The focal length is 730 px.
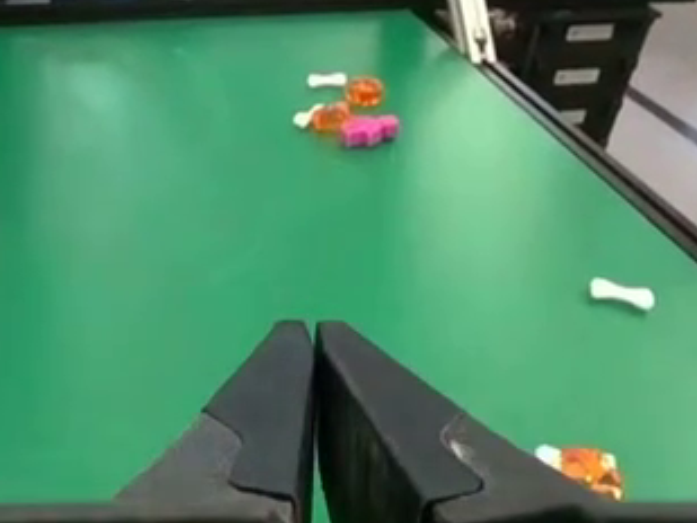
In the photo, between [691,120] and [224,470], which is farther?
[691,120]

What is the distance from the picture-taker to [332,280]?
0.319 meters

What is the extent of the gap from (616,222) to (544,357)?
119 mm

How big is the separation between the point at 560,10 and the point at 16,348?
56.6 centimetres

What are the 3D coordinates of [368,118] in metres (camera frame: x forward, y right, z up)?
(0.421, 0.010, 0.082)

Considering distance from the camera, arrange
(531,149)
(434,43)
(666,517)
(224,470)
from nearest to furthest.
(666,517) → (224,470) → (531,149) → (434,43)

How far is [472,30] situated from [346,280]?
0.980ft

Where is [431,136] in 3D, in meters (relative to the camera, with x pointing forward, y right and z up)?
(0.438, 0.047, 0.074)

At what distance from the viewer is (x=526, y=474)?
66 mm

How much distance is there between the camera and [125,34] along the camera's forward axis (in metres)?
0.515

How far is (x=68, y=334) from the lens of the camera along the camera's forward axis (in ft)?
0.888

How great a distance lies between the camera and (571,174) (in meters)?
0.421

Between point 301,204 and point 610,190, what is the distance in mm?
169

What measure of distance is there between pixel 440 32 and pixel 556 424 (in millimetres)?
390

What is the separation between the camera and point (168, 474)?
0.204 feet

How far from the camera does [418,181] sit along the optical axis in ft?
1.296

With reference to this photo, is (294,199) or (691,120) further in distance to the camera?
(691,120)

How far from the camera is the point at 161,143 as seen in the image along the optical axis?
1.299ft

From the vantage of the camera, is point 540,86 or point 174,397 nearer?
point 174,397

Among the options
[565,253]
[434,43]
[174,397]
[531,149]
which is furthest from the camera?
[434,43]

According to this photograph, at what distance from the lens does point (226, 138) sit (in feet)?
1.333

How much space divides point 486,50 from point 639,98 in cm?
239.1

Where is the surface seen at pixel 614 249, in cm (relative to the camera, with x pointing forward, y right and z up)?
(36.6, 12.4, 0.6)
